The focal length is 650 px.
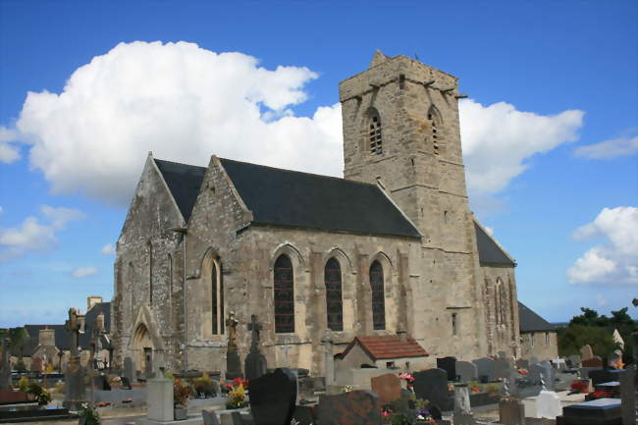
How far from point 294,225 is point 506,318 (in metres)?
16.7

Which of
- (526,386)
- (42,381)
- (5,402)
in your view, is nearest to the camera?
(5,402)

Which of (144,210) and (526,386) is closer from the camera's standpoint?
(526,386)

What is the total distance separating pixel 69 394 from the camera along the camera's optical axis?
1831cm

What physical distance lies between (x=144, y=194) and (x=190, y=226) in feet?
14.2

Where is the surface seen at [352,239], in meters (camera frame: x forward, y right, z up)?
(28.19, 1.47, -1.20)

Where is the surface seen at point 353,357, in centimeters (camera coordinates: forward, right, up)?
(2531, 136, -568)

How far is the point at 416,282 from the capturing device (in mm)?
30406

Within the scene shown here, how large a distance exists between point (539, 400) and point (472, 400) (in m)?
3.47

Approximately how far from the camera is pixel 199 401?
17.6 metres

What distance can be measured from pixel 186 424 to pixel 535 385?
13.4 meters

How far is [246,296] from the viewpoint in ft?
80.2

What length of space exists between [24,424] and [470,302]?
23.1m

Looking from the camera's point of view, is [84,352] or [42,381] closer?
[42,381]

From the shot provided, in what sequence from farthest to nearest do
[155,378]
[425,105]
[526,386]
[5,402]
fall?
[425,105] > [526,386] > [5,402] > [155,378]

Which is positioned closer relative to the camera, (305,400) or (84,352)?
(305,400)

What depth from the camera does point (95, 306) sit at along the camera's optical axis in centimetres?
6066

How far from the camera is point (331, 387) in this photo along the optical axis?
18.2 meters

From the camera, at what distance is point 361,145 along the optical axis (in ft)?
117

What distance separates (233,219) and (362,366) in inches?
299

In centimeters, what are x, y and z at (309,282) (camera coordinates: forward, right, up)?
(2628, -38, -283)

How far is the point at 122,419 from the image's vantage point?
54.6 ft

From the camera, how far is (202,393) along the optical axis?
1919 cm
